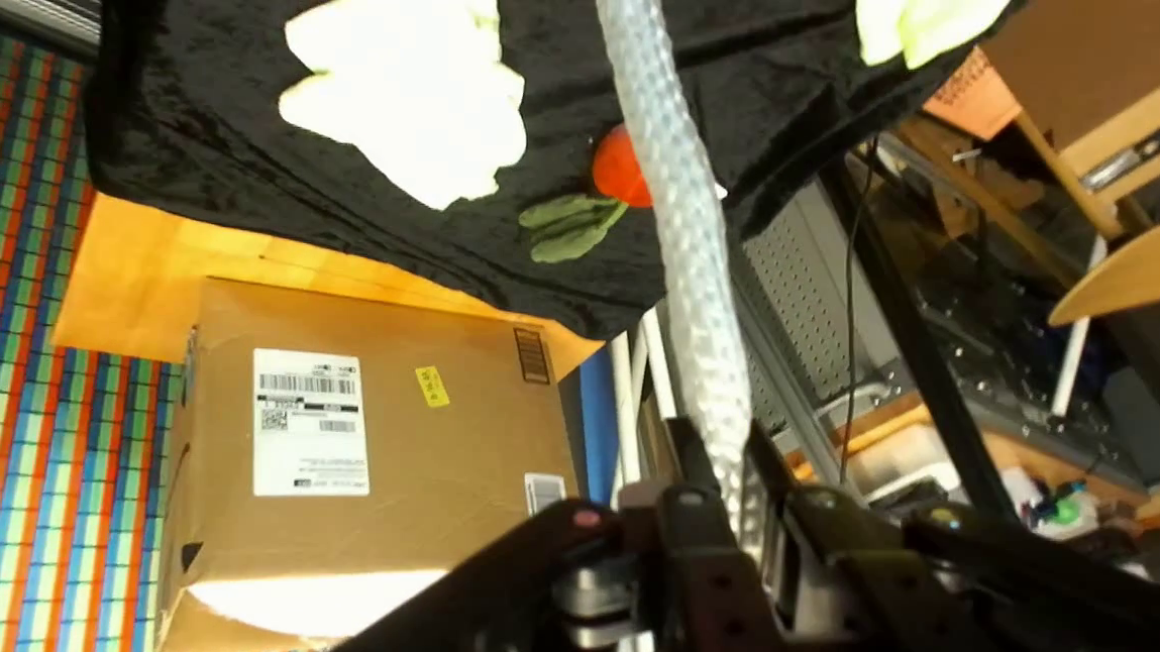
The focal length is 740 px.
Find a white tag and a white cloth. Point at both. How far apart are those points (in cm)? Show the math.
White tag: at (310, 432), depth ≈ 71.6 cm
White cloth: at (409, 94), depth ≈ 56.5 cm
Difference across the image ≈ 30.1 cm
Depth difference = 71.6 − 56.5 = 15.1 cm
Straight-line distance = √(difference across the image² + depth difference²) = √(30.1² + 15.1²) = 33.7 cm
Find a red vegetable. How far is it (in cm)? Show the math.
Location: (615, 168)
Opposite edges: (604, 138), (628, 204)
Span in the image = √((628 − 604)² + (204 − 138)²) = 70 px
Real span ≈ 6.2 cm
Depth = focal length × real span / span in the image = 740 × 6.2 / 70 = 65.5 cm
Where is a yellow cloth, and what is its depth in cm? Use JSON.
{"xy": [916, 28], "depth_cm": 59.0}
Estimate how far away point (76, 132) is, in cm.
128.7
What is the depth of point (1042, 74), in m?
1.027
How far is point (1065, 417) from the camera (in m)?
2.241
